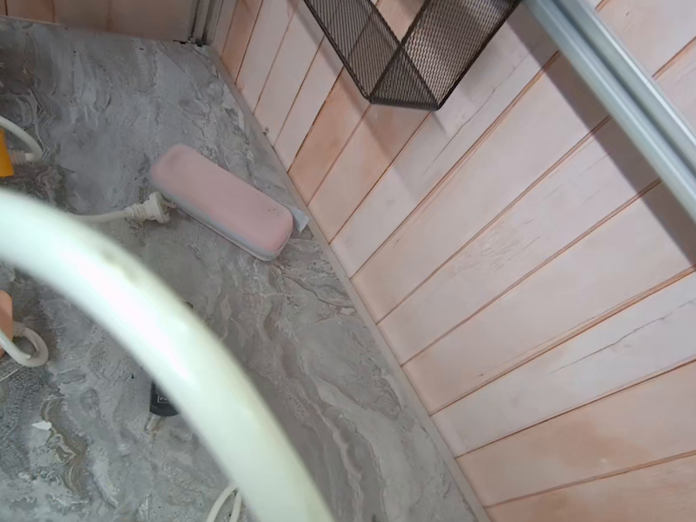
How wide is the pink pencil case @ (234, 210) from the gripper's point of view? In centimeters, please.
7.1 centimeters
